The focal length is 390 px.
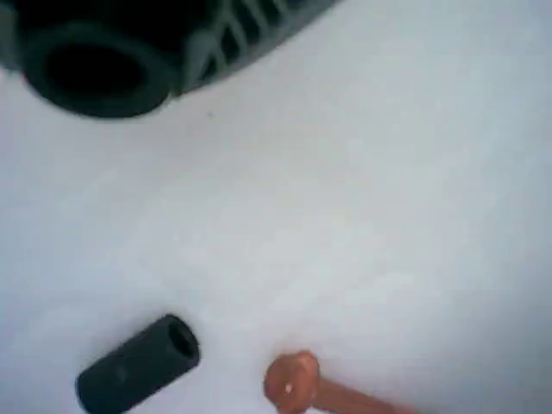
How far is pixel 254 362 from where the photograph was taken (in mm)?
192
